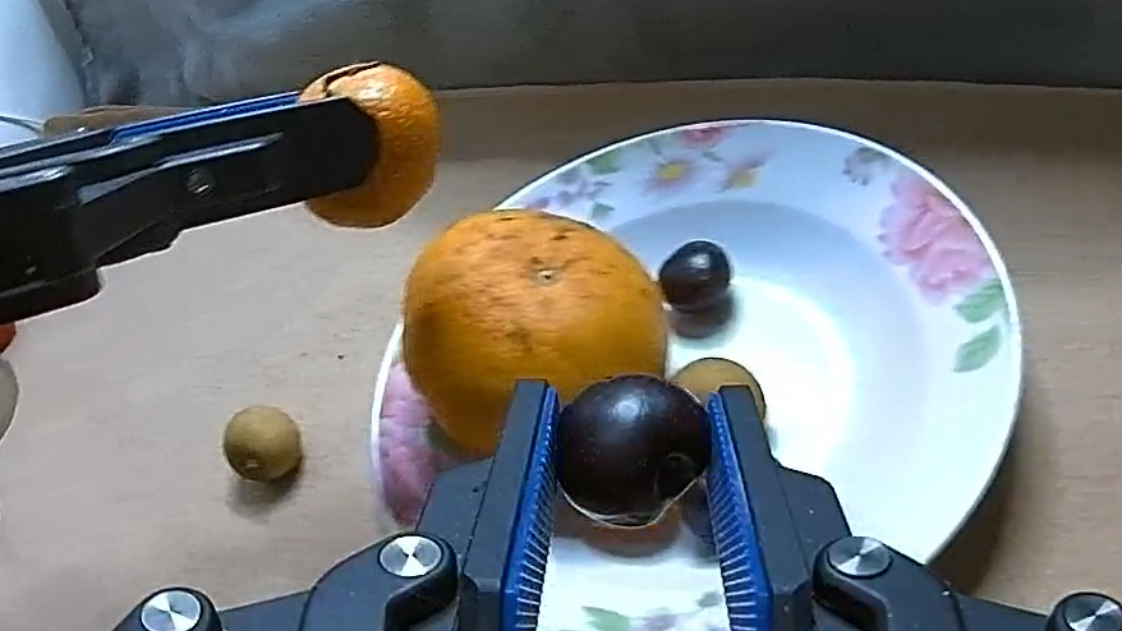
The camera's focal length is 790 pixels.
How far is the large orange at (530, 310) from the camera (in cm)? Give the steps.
True size ~ 6.6 cm
Edge pixels: (407, 367), (638, 261)
Size in the image = sqrt((638 - 407)**2 + (367 - 261)**2) = 254 px
Distance = focal length * true size / size in the image = 790 * 6.6 / 254 = 20.5 cm
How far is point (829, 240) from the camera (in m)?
0.235
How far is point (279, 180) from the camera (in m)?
0.135
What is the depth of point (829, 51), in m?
0.282
